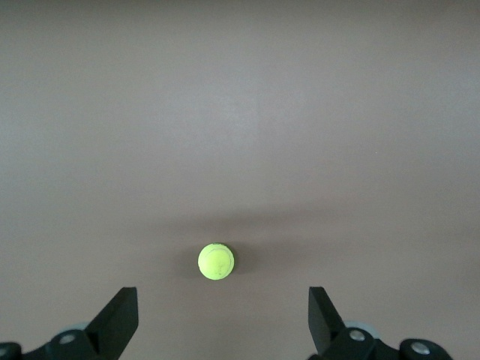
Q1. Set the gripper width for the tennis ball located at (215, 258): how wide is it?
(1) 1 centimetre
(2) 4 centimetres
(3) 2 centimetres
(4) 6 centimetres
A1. 4

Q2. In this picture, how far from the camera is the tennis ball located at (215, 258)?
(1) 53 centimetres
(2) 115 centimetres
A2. 1

